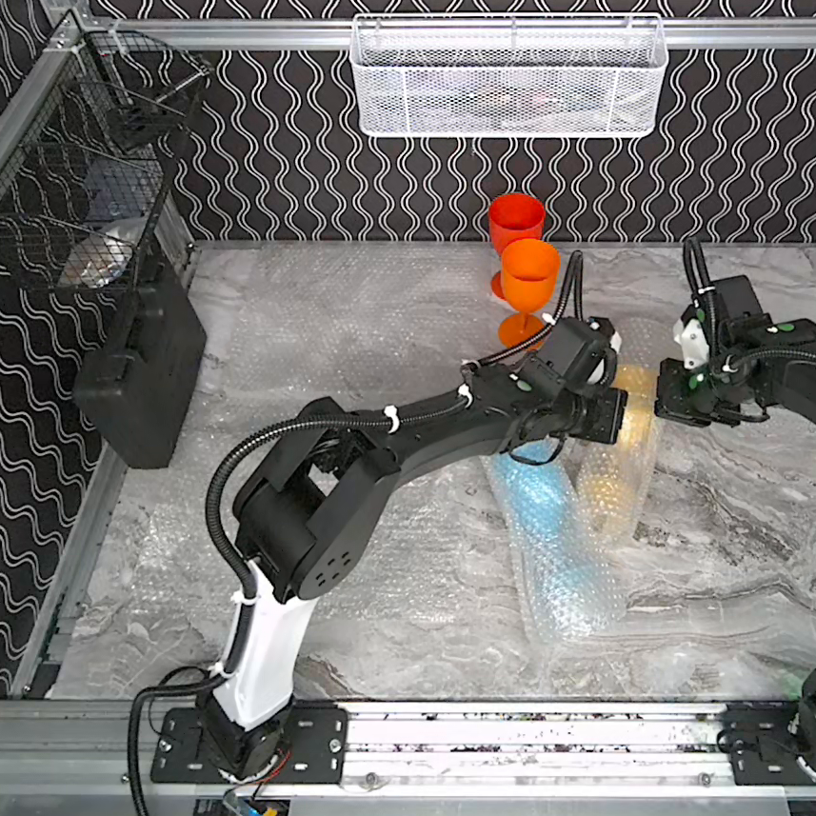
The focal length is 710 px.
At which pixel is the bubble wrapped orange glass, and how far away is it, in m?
(447, 574), 0.878 m
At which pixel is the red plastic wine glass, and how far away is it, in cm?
(518, 215), 108.4 cm
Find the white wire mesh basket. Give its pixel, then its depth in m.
(477, 68), 0.610 m
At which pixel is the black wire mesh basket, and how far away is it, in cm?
(75, 196), 95.5 cm
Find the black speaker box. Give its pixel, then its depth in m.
(137, 390), 0.830 m
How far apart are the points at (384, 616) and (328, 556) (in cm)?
37.8
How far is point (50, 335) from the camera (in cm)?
90.8
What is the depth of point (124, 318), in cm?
88.8
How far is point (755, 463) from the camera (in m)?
0.977
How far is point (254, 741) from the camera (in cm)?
65.6
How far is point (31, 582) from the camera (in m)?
0.882
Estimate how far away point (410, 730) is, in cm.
78.1
